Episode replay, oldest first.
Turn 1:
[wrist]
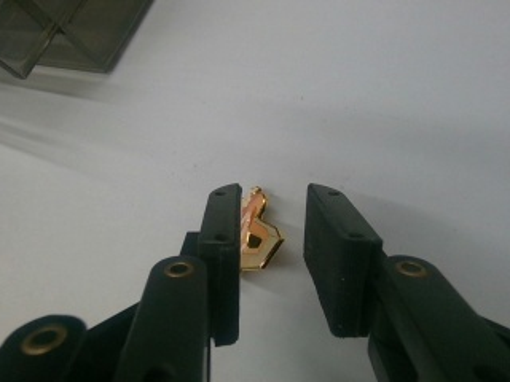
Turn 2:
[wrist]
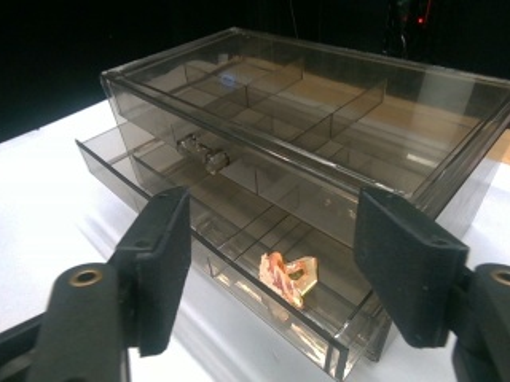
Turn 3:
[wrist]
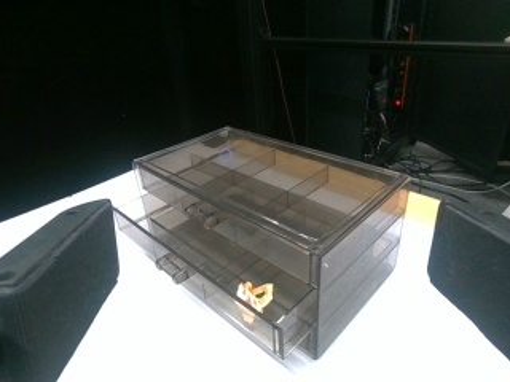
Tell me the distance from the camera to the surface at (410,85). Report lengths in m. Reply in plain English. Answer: Its depth is about 2.024 meters.
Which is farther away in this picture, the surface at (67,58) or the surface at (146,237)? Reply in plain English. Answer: My answer is the surface at (67,58).
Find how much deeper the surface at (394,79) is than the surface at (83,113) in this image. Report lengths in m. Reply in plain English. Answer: by 0.954 meters
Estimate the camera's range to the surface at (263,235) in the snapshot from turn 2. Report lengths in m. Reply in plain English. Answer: Depth: 0.224 meters.
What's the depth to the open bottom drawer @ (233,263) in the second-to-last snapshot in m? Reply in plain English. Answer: The depth is 0.159 meters.
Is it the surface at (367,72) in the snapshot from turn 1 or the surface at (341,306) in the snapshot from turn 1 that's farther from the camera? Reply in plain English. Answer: I think the surface at (367,72) in the snapshot from turn 1.
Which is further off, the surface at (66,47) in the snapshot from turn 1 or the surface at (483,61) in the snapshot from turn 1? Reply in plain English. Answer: The surface at (66,47) in the snapshot from turn 1 is deeper.
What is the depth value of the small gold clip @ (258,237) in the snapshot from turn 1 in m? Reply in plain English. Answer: It's about 0.125 meters away.
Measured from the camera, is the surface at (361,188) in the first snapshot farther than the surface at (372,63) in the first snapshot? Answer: No.
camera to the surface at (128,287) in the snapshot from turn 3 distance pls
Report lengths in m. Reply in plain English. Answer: It's 0.344 meters away.
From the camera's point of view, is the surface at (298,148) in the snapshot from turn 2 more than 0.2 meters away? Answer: No.
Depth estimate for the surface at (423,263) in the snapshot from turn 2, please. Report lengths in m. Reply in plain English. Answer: 0.071 meters, roughly.
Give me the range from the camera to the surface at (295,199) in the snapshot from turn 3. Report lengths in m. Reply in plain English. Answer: I'd estimate 0.306 meters.
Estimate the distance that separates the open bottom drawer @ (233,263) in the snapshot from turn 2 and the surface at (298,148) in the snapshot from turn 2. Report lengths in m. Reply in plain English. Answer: 0.060 meters
